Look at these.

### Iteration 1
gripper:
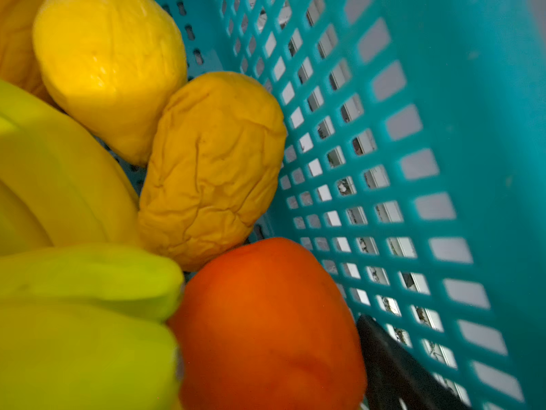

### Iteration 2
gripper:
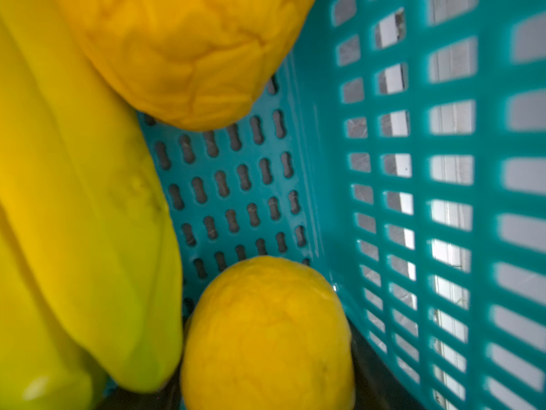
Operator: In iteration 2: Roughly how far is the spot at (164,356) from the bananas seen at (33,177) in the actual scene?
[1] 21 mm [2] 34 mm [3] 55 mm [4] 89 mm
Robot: 3
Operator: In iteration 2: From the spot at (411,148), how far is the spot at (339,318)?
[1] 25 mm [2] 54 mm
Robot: 2
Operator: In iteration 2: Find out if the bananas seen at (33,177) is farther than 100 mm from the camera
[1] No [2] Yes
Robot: 1
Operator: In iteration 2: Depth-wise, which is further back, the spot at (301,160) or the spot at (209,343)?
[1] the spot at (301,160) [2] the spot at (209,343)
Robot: 1
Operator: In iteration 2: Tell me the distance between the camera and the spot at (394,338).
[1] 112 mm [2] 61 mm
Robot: 1
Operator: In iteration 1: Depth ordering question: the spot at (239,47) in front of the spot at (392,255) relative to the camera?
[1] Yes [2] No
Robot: 2
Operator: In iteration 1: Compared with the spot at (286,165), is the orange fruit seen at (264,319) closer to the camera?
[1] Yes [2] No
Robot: 1
